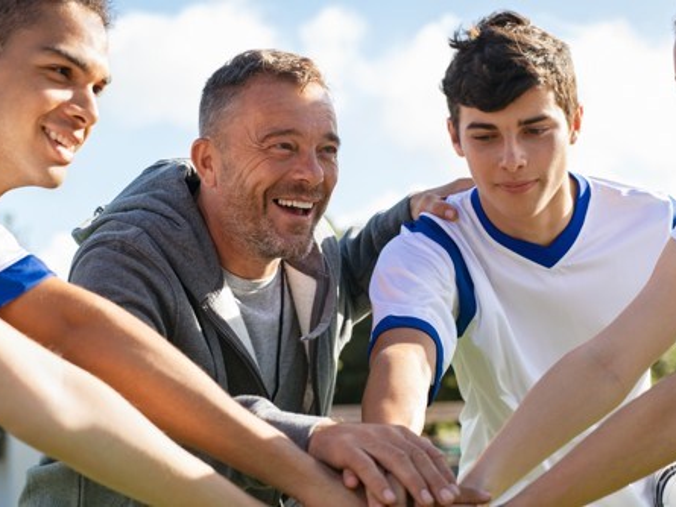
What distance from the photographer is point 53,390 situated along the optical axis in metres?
2.35

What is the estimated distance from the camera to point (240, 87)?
4275 mm

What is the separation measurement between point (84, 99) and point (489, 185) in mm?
1401

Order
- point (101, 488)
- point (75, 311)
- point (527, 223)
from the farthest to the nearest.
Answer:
point (527, 223) → point (101, 488) → point (75, 311)

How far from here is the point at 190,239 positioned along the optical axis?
3.92m

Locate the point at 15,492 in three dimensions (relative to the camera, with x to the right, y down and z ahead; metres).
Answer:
(-5.41, 4.02, 21.01)

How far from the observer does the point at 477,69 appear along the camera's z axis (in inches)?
168

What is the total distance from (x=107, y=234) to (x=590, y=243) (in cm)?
163

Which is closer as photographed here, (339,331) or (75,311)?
(75,311)

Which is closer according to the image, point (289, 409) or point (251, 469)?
point (251, 469)

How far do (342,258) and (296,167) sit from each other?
0.53m

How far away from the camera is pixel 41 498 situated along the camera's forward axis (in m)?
3.68

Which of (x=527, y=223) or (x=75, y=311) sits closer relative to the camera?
(x=75, y=311)

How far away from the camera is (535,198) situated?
422 cm

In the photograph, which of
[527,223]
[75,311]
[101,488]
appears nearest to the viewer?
[75,311]

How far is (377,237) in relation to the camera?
463 cm

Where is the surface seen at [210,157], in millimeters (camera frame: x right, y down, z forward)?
(-440, -333, 4311)

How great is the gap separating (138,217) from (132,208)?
0.34 ft

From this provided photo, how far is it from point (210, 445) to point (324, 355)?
0.97m

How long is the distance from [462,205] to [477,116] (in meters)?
0.34

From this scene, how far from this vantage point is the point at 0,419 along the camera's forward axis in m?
2.29

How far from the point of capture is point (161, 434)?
256cm

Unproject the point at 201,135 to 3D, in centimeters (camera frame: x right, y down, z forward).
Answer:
(-49, -42, 444)
